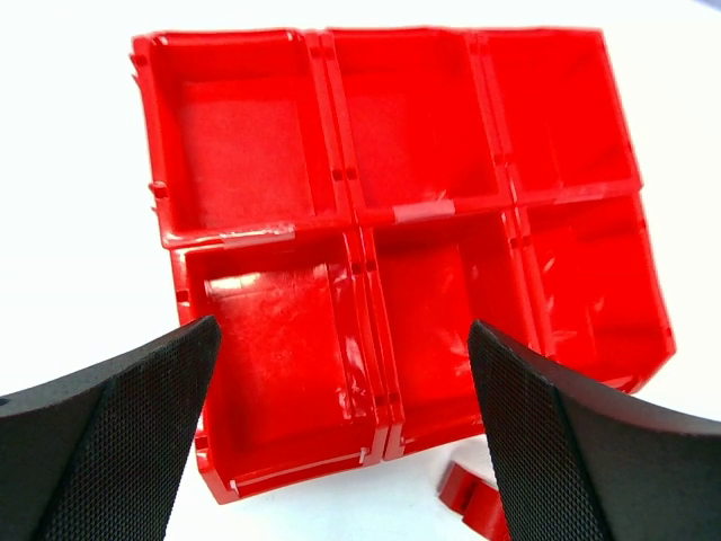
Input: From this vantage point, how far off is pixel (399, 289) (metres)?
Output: About 0.379 m.
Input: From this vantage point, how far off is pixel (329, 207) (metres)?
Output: About 0.304 m.
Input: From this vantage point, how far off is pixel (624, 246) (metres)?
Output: About 0.367 m.
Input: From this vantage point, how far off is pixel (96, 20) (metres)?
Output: About 0.350 m.
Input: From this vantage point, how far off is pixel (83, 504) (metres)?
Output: About 0.079 m.
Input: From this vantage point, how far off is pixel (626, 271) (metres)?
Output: About 0.370 m.
